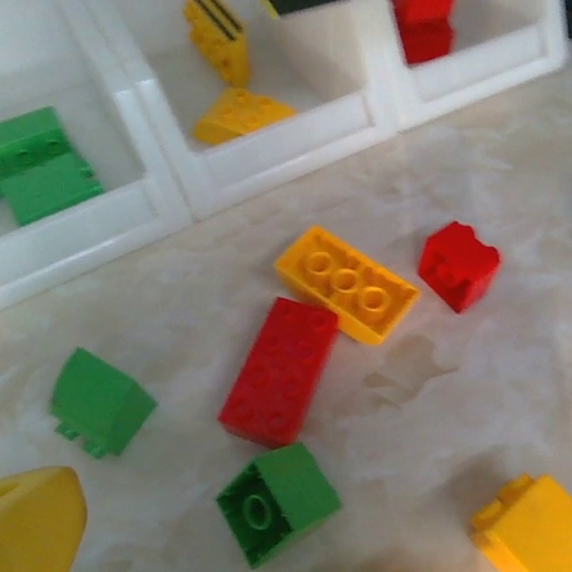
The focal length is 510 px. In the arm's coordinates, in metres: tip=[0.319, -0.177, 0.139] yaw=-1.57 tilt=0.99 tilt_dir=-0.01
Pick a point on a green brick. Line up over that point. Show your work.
Green brick: at (278, 501)
Spot straight below the gripper: (327, 557)
Gap right in the image ≈ -0.018 m
Gap up in the image ≈ 0.015 m
Image right, in the arm's axes = (cos(yaw), sin(yaw)) = (cos(-1.57), sin(-1.57)) = (0.001, -1.000)
Image up, in the arm's axes = (-sin(yaw), cos(yaw)) = (1.000, 0.001)
Move = gap right · image right + gap up · image up = -0.018 · (0.001, -1.000) + 0.015 · (1.000, 0.001) = (0.015, 0.018) m
Target = tip + move = (0.319, -0.177) + (0.015, 0.018) = (0.334, -0.159) m
Length of the move = √(0.015² + 0.018²) = 0.023 m
Lined up before moving (within 0.02 m)? 0.023 ≥ 0.02, so no
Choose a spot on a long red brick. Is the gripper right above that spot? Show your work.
Long red brick: at (280, 370)
Spot straight below the gripper: (327, 557)
Gap right in the image ≈ -0.021 m
Gap up in the image ≈ 0.071 m
Image right, in the arm's axes = (cos(yaw), sin(yaw)) = (cos(-1.57), sin(-1.57)) = (0.001, -1.000)
Image up, in the arm's axes = (-sin(yaw), cos(yaw)) = (1.000, 0.001)
Move = gap right · image right + gap up · image up = -0.021 · (0.001, -1.000) + 0.071 · (1.000, 0.001) = (0.071, 0.021) m
Target = tip + move = (0.319, -0.177) + (0.071, 0.021) = (0.390, -0.156) m
Length of the move = √(0.071² + 0.021²) = 0.074 m
Lined up (within 0.02 m)? 0.074 ≥ 0.02, so no
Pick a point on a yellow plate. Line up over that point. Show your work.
Yellow plate: at (347, 283)
Spot straight below the gripper: (327, 557)
Gap right in the image ≈ 0.008 m
Gap up in the image ≈ 0.118 m
Image right, in the arm's axes = (cos(yaw), sin(yaw)) = (cos(-1.57), sin(-1.57)) = (0.001, -1.000)
Image up, in the arm's axes = (-sin(yaw), cos(yaw)) = (1.000, 0.001)
Move = gap right · image right + gap up · image up = 0.008 · (0.001, -1.000) + 0.118 · (1.000, 0.001) = (0.118, -0.008) m
Target = tip + move = (0.319, -0.177) + (0.118, -0.008) = (0.437, -0.185) m
Length of the move = √(0.118² + (-0.008)²) = 0.118 m
Lined up before moving (within 0.02 m)? 0.118 ≥ 0.02, so no
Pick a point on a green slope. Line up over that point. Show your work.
Green slope: at (100, 401)
Spot straight below the gripper: (327, 557)
Gap right in the image ≈ -0.093 m
Gap up in the image ≈ 0.054 m
Image right, in the arm's axes = (cos(yaw), sin(yaw)) = (cos(-1.57), sin(-1.57)) = (0.001, -1.000)
Image up, in the arm's axes = (-sin(yaw), cos(yaw)) = (1.000, 0.001)
Move = gap right · image right + gap up · image up = -0.093 · (0.001, -1.000) + 0.054 · (1.000, 0.001) = (0.054, 0.093) m
Target = tip + move = (0.319, -0.177) + (0.054, 0.093) = (0.373, -0.084) m
Length of the move = √(0.054² + 0.093²) = 0.108 m
Lined up before moving (within 0.02 m)? 0.108 ≥ 0.02, so no
